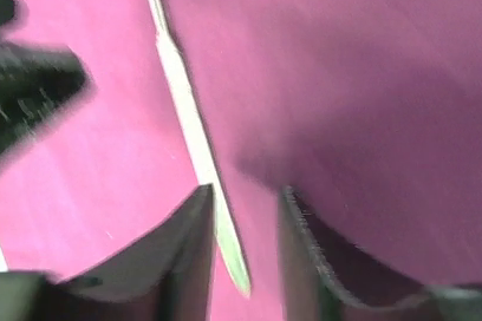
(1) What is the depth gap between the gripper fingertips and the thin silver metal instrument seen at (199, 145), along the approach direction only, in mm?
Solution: 25 mm
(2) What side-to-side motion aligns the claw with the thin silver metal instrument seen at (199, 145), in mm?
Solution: Left: 17 mm
